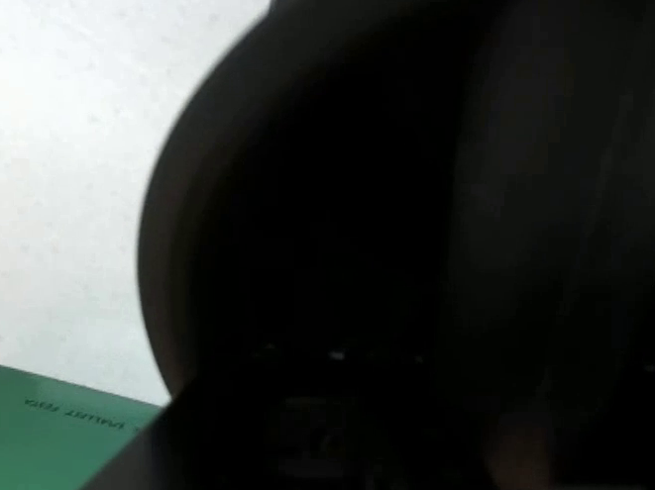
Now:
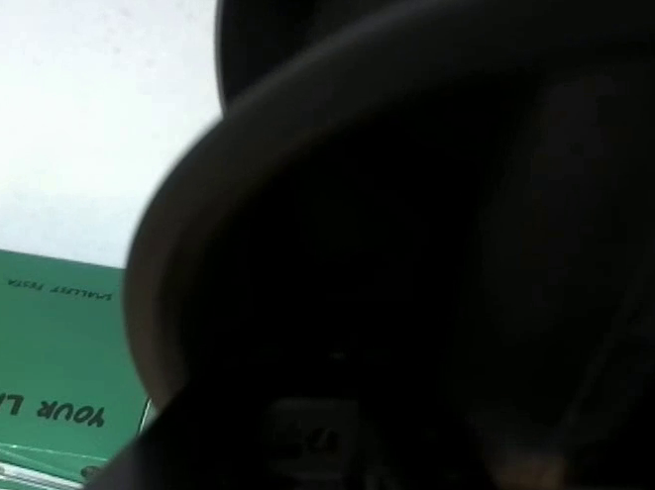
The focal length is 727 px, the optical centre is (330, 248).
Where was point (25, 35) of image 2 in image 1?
[82, 159]
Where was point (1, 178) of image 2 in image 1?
[37, 296]
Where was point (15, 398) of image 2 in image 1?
out of view
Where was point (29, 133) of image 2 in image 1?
[70, 252]
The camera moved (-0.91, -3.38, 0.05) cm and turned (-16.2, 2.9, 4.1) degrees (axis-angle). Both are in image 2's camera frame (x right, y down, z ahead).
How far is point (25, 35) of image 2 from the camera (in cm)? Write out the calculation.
Match in image 1: (82, 159)
Lens distortion: small
With the camera's turn undone = (82, 159) rotated by (16.2, -2.9, -4.1) degrees = (5, -45)
Parallax in y = -45 - 35 = -80 px
Pixels from centre = -45 - 248 = -293 px
Depth = (focal length * move down - pixels from centre * move ahead) / parallax = (727 * (-3.38) - (-293) * 0.05) / (-80) = (-2457.26 - (-14.65)) / (-80) = -2442.61 / (-80) = 30.5 cm
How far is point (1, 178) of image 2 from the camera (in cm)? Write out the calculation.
Match in image 1: (37, 296)
Lens distortion: small
With the camera's turn undone = (37, 296) rotated by (16.2, -2.9, -4.1) degrees = (-16, 110)
Parallax in y = 110 - 178 = -68 px
Pixels from centre = 110 - 248 = -138 px
Depth = (focal length * move down - pixels from centre * move ahead) / parallax = (727 * (-3.38) - (-138) * 0.05) / (-68) = (-2457.26 - (-6.9)) / (-68) = -2450.36 / (-68) = 36.0 cm
